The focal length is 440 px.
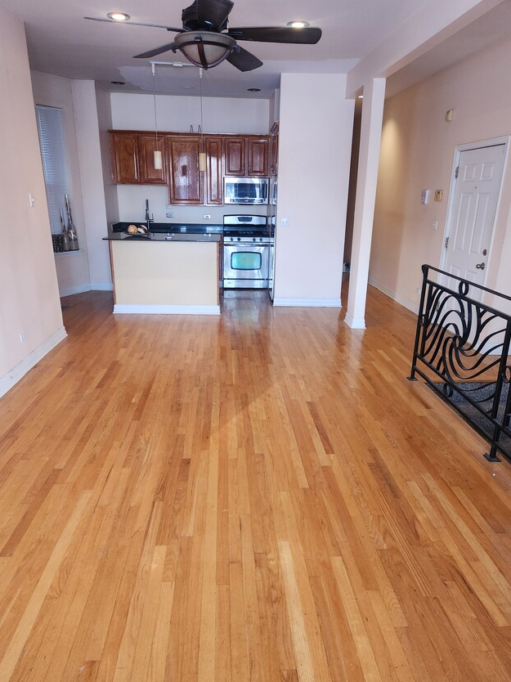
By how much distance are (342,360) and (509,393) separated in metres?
1.98

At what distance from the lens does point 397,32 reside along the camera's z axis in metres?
3.95

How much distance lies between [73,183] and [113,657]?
6.61 meters

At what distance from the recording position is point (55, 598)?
5.83 feet

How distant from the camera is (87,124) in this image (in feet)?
21.6

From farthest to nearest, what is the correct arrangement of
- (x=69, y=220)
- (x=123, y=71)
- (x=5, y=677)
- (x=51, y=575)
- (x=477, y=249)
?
(x=69, y=220) > (x=123, y=71) > (x=477, y=249) > (x=51, y=575) > (x=5, y=677)

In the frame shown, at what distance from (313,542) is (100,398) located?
7.03 ft

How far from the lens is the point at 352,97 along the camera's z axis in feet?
18.4

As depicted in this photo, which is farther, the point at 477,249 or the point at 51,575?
the point at 477,249

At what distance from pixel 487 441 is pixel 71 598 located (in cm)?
260

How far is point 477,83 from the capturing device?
4.63 meters

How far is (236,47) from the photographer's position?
9.53 feet

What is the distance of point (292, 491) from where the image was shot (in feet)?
8.09

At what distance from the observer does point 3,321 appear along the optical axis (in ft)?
11.9

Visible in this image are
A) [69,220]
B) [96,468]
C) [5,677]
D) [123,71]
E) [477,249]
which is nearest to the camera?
[5,677]

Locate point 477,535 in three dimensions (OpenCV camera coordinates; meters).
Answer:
(1.09, 0.95, 2.17)

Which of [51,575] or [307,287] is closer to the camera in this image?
[51,575]

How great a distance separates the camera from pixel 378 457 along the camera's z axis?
280cm

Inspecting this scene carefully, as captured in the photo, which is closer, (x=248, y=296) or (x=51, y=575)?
(x=51, y=575)

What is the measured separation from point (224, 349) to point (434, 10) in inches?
131

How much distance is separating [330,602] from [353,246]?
441cm

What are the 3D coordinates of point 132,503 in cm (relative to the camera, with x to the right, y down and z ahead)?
(-65, 86, 234)

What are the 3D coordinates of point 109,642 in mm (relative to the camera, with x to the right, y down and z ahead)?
(-530, 1097, 1604)
